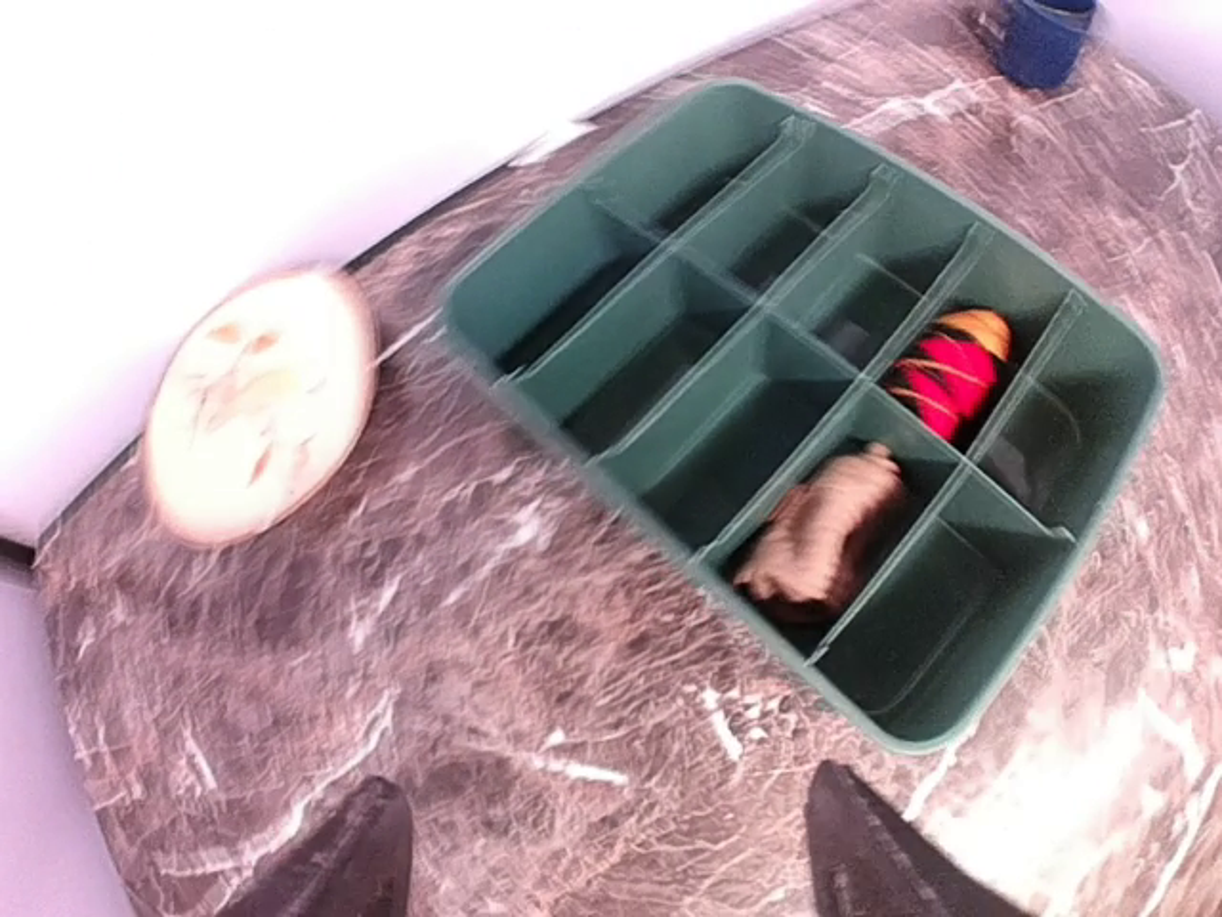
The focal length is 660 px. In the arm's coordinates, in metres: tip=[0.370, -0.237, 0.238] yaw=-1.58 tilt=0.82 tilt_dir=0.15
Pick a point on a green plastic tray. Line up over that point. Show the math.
Green plastic tray: pixel (694, 323)
Spot straight below the gripper: (685, 746)
Offset right in the picture ≈ 0.018 m
Offset up in the picture ≈ 0.228 m
Picture right, in the arm's axes = (cos(yaw), sin(yaw)) = (cos(-1.58), sin(-1.58)) = (-0.009, -1.000)
Picture up, in the arm's axes = (-sin(yaw), cos(yaw)) = (1.000, -0.009)
Move = offset right × picture right + offset up × picture up = 0.018 × (-0.009, -1.000) + 0.228 × (1.000, -0.009) = (0.228, -0.020) m
Goal = tip + move = (0.370, -0.237) + (0.228, -0.020) = (0.598, -0.257) m
Distance to move = √(0.228² + (-0.020)²) = 0.229 m
Lined up before moving (within 0.02 m)? 0.229 ≥ 0.02, so no
